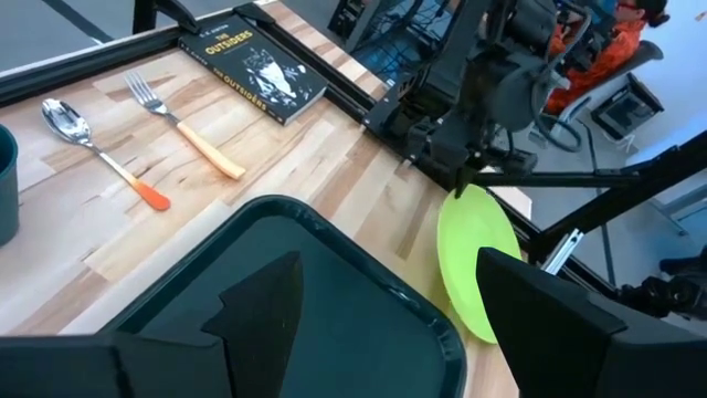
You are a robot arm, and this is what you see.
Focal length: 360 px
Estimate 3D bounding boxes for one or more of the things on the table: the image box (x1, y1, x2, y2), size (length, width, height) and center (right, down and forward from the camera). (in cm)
1. spoon with orange handle: [42, 98, 170, 211]; [17.0, 3.0, 2.3]; [-27.3, -5.0, 40.4] cm

